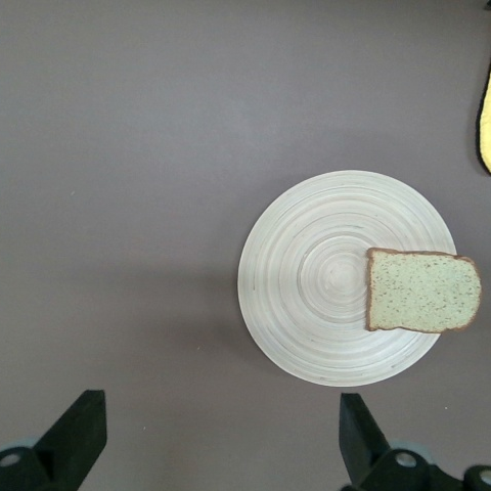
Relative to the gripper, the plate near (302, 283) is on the right.
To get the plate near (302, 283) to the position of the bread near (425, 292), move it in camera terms 15.9 centimetres to the right, 0.8 centimetres down and 3.4 centimetres back.
